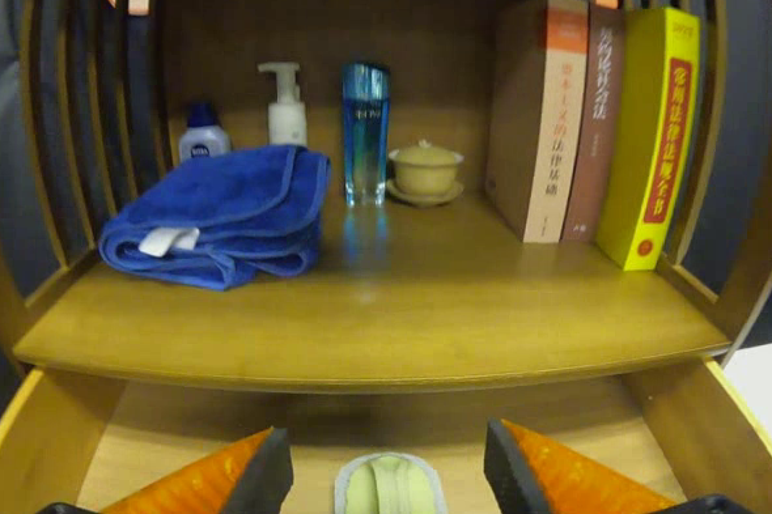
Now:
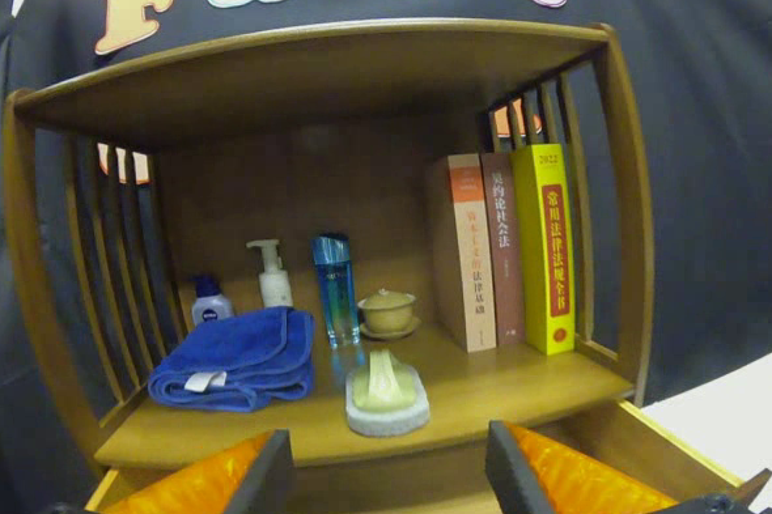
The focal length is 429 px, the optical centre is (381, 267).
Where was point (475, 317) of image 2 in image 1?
[543, 197]
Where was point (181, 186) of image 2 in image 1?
[188, 2]
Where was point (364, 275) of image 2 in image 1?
[403, 120]
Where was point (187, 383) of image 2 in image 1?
[144, 243]
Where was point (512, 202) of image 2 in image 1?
[619, 68]
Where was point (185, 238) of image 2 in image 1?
[183, 60]
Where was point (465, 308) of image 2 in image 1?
[532, 182]
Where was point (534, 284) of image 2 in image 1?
[626, 175]
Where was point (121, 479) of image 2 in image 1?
[48, 383]
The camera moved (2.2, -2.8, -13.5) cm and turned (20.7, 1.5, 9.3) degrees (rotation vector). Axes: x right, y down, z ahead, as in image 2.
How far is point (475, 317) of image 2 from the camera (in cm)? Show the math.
In image 1: (543, 197)
Lens distortion: too large to triangulate
Depth ~ 52.7 cm
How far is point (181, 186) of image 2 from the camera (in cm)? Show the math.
In image 1: (188, 2)
Lens distortion: too large to triangulate
Depth ~ 62.5 cm
